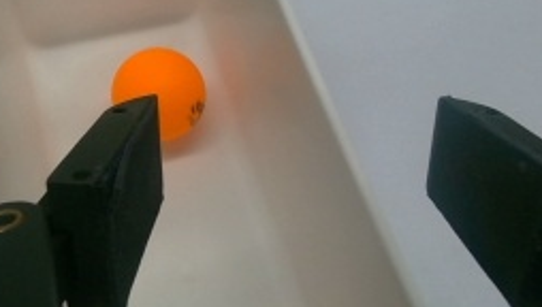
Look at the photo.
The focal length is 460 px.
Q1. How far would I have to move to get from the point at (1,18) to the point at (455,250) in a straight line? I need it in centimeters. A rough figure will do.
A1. 23 cm

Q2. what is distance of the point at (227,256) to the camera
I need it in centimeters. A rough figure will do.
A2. 20 cm

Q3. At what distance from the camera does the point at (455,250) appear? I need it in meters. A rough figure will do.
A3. 0.23 m

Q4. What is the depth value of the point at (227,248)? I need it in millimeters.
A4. 206 mm

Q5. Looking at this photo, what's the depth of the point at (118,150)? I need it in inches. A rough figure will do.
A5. 3 in

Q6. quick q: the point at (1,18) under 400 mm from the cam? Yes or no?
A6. yes

